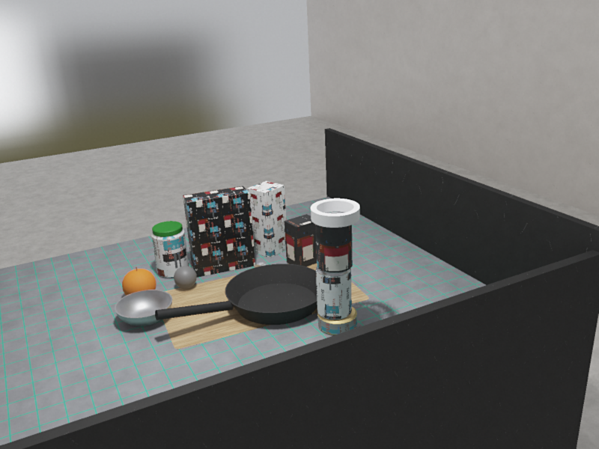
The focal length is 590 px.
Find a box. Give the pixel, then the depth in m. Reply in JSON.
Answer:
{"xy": [300, 241], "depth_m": 1.534}

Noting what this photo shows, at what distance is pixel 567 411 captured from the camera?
49.11 inches

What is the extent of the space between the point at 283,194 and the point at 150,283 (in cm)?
43.3

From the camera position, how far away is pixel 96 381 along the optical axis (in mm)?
1153

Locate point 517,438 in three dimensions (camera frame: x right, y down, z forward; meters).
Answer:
(0.437, 0.429, 1.192)

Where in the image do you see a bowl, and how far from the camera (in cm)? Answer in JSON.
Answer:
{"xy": [142, 307], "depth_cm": 139.4}

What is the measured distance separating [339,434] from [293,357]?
18.8 cm

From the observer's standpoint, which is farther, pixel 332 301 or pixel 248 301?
pixel 248 301

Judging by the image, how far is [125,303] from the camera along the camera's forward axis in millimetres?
1376

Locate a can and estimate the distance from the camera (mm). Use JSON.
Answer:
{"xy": [334, 295], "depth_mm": 1226}

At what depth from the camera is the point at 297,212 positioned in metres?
1.946

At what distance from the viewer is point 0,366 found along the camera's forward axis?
1.214 m

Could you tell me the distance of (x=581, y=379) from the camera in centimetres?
123.3

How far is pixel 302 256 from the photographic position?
1552mm

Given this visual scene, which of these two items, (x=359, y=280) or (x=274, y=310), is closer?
(x=274, y=310)

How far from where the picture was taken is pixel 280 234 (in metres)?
1.645

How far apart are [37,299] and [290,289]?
63.0 cm

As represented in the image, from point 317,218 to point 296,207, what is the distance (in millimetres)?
832

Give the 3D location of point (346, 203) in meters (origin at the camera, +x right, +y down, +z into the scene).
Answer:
(0.096, -0.044, 1.216)

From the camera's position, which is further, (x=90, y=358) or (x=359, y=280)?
(x=359, y=280)
